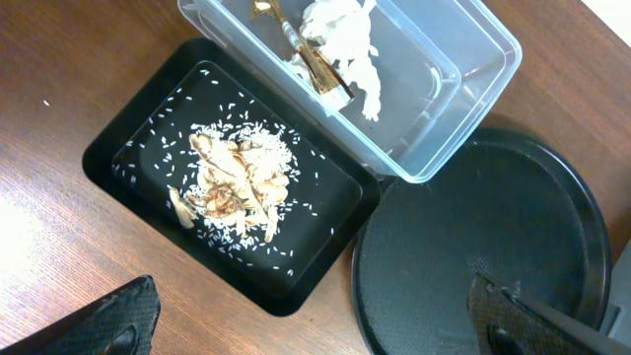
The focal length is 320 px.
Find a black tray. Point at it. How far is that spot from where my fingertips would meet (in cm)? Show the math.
Where the fingertips would meet: at (313, 292), depth: about 9.5 cm
Black tray: at (200, 82), depth: about 36.5 cm
Ahead = object depth - fingertip depth = 36.5 - 9.5 = 27.0 cm
Right of the fingertips: about -13.2 cm
Down from the fingertips: about -14.4 cm
Distance = sqrt(ahead^2 + right^2 + down^2) = sqrt(27.0^2 + (-13.2)^2 + (-14.4)^2) = 33.3 cm
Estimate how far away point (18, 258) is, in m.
0.333
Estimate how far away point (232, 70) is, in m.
0.367
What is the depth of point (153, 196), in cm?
35.5
